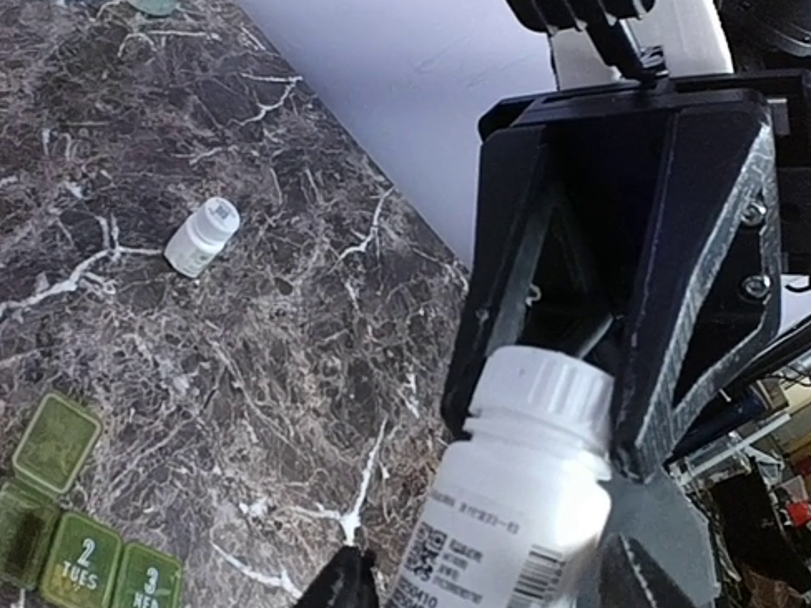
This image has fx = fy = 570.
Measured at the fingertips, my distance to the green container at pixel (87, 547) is 18 cm.
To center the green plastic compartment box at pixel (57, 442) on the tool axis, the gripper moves 17 cm to the left and 5 cm down.
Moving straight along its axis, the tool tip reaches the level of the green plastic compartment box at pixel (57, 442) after 7 cm.
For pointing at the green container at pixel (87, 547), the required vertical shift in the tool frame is down.
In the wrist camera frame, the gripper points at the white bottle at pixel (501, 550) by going up.
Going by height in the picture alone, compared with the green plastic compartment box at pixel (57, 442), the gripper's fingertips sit lower.
